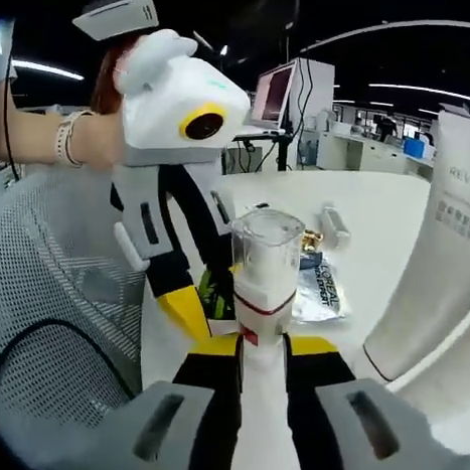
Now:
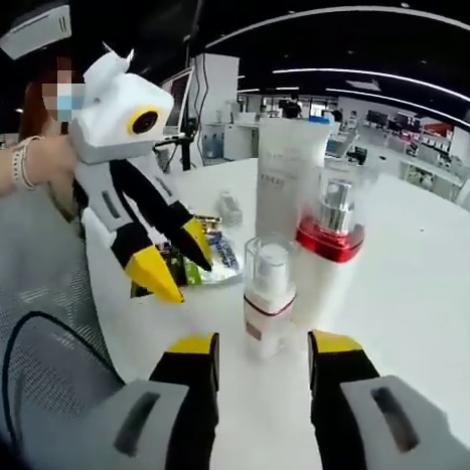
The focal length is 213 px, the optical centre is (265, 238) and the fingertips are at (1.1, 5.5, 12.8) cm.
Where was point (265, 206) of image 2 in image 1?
[434, 252]
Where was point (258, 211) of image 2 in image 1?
[415, 254]
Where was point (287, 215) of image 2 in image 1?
[469, 277]
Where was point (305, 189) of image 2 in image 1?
out of view
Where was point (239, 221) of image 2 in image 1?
[345, 245]
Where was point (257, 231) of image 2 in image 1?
[403, 281]
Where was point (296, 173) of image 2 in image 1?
out of view
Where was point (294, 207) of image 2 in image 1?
out of view
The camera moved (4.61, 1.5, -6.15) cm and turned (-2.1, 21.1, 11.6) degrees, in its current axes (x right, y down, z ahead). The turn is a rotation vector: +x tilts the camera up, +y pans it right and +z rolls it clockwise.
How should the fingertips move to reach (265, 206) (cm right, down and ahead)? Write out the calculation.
In image 1: (434, 252)
Lens distortion: too large to triangulate
Depth by eye ~ 16.0 cm
Right of the camera = (x - centre x) * depth / focal length = (265 - 265) * 16.0 / 213 = 0.0 cm
Down from the camera = (y - centre y) * depth / focal length = (206 - 238) * 16.0 / 213 = -2.4 cm
From the fingertips = (right, down, depth) - fingertips = (0.0, -2.4, 16.0) - (1.1, 5.5, 12.8) = (-1.1, -7.9, 3.2) cm
Between the fingers? no
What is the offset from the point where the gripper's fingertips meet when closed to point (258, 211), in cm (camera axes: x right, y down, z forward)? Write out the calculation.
In image 1: (415, 254)
Lens distortion: too large to triangulate
Depth by eye ~ 17.0 cm
Right of the camera = (x - centre x) * depth / focal length = (258 - 265) * 17.0 / 213 = -0.6 cm
Down from the camera = (y - centre y) * depth / focal length = (211 - 238) * 17.0 / 213 = -2.2 cm
From the fingertips = (right, down, depth) - fingertips = (-0.6, -2.2, 17.0) - (1.1, 5.5, 12.8) = (-1.7, -7.7, 4.2) cm
Between the fingers? no
